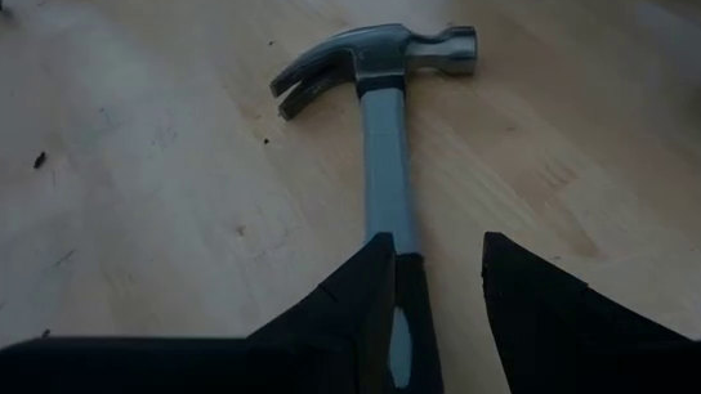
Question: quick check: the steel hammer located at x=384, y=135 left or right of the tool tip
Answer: left

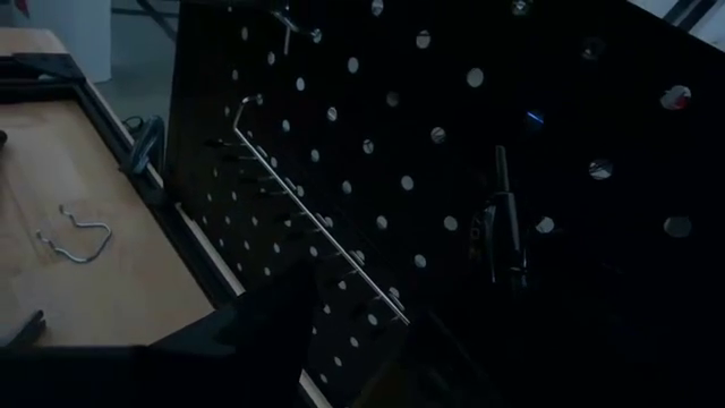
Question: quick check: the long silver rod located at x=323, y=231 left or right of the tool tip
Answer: left

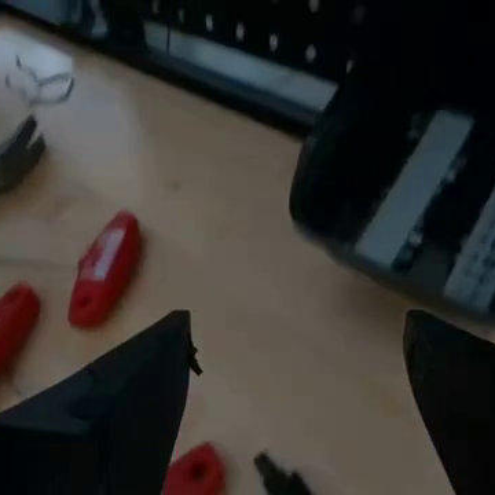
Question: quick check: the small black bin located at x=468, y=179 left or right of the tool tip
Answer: right

